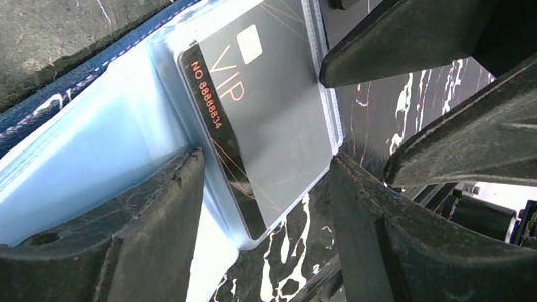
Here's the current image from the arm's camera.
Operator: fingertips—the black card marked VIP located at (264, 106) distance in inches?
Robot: 0.8 in
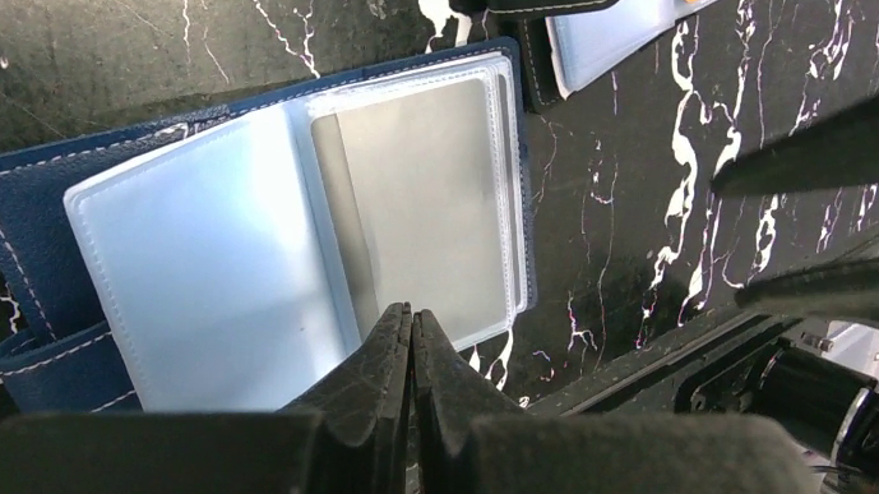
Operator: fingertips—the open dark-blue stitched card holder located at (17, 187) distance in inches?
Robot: 3.8 in
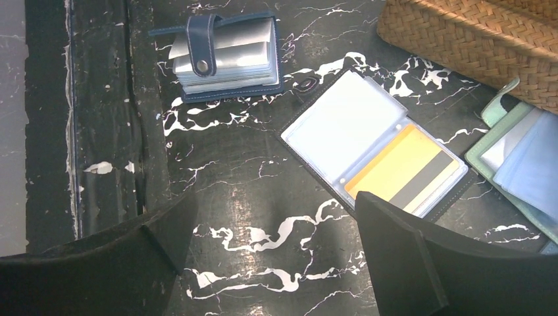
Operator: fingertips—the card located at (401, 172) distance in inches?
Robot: 5.8 in
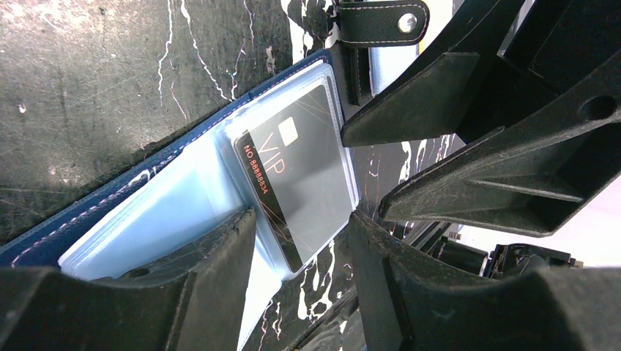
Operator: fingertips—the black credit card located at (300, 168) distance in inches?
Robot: 0.9 in
